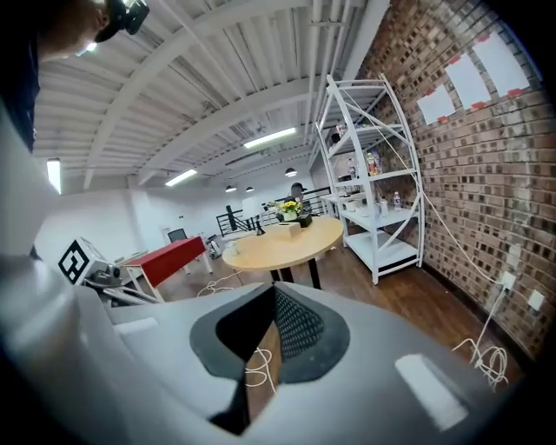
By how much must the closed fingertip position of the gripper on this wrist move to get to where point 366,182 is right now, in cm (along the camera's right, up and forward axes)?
(67.6, 32.1, 75.1)

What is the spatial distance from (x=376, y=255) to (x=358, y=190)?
1565 mm

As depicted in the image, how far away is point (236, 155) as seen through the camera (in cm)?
386.6

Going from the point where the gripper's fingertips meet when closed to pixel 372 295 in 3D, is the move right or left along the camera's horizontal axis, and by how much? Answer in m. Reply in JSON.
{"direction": "right", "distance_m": 0.823}

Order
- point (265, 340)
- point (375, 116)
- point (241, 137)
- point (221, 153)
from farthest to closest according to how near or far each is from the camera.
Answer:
point (221, 153), point (241, 137), point (375, 116), point (265, 340)

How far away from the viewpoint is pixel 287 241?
85.2cm

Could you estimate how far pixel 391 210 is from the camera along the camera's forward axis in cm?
106.7

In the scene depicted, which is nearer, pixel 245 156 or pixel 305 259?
pixel 305 259

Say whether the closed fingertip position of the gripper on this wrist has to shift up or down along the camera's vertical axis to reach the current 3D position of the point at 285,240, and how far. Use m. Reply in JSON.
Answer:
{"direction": "down", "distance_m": 0.093}

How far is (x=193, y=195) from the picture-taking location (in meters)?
4.821

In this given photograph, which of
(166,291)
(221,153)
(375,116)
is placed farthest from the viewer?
(221,153)

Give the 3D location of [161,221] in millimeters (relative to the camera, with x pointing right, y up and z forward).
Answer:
(-3703, -82, 3388)

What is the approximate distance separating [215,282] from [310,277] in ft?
4.559

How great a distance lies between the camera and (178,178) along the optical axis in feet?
10.117

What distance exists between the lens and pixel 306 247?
67.7 centimetres

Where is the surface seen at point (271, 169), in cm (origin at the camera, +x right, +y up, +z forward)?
(-21.9, 192.5, 489.8)

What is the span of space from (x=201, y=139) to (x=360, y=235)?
315.8cm

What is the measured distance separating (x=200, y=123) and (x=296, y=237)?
2.626 metres

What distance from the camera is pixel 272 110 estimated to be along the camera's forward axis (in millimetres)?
2225

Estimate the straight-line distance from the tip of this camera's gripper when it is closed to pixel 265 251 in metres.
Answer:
0.679

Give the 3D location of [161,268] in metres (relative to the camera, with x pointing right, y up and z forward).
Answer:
(-1.414, -0.615, 1.232)

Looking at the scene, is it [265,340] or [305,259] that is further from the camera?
[265,340]

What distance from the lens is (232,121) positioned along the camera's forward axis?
1858 millimetres

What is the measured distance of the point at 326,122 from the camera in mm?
1361

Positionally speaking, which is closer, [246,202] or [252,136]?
[246,202]

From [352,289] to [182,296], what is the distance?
2.132 metres

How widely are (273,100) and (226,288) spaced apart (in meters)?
2.816
